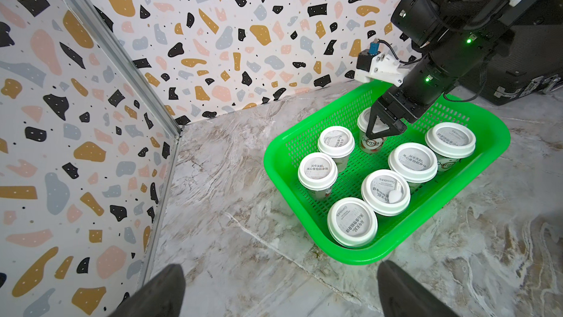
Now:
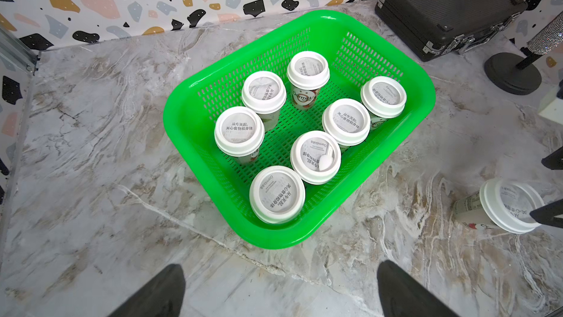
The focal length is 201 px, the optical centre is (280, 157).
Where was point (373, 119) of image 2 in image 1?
[441, 160]
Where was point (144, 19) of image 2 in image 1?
[245, 99]
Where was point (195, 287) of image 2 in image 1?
[280, 301]
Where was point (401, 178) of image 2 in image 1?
[486, 220]
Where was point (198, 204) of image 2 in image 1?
[281, 231]
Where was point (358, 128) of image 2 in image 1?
[425, 167]
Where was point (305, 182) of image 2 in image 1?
[376, 213]
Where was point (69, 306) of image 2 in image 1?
[190, 299]
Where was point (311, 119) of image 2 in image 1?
[379, 162]
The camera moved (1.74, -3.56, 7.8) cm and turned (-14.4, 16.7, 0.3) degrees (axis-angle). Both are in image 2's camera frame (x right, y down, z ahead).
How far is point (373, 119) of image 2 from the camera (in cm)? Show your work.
Same point in image 1: (441, 160)
Lens distortion: small
With the camera's turn undone = (441, 160) rotated by (14.4, -16.7, -0.3) degrees = (364, 111)
Parallax in x = 364 - 373 = -9 px, too small to triangulate
Estimated depth ~ 34.2 cm
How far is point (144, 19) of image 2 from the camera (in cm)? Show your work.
Same point in image 1: (245, 99)
Lens distortion: small, but non-square pixels can throw off triangulation
Estimated depth ~ 46.9 cm
